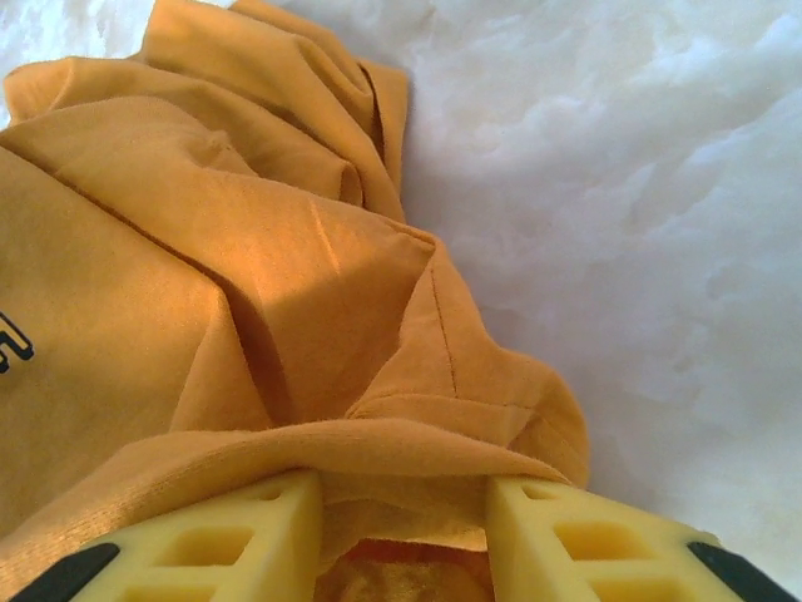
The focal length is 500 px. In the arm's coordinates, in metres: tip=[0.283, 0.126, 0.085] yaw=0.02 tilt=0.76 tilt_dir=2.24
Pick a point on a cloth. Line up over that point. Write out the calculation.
Cloth: pixel (232, 312)
Spot straight below the gripper: (404, 492)
Gap right in the image ≈ -0.058 m
Gap up in the image ≈ 0.038 m
Image right, in the arm's axes = (cos(yaw), sin(yaw)) = (cos(0.02), sin(0.02)) = (1.000, 0.020)
Image up, in the arm's axes = (-sin(yaw), cos(yaw)) = (-0.020, 1.000)
Move = gap right × image right + gap up × image up = -0.058 × (1.000, 0.020) + 0.038 × (-0.020, 1.000) = (-0.059, 0.037) m
New position = tip + move = (0.283, 0.126) + (-0.059, 0.037) = (0.224, 0.163) m
Distance to move = √((-0.059)² + 0.037²) = 0.070 m
Lined up already (within 0.02 m)? 0.070 ≥ 0.02, so no
